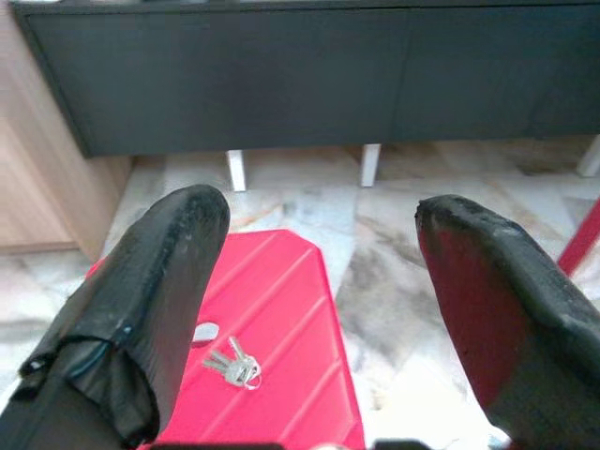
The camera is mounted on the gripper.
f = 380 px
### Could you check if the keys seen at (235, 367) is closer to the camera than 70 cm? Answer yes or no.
yes

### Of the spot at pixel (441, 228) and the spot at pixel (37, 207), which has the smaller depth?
The spot at pixel (441, 228) is closest.

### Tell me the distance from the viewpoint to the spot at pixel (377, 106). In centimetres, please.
I'd estimate 91.0 cm.

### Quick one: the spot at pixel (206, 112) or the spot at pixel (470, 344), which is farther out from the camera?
The spot at pixel (206, 112) is the more distant one.

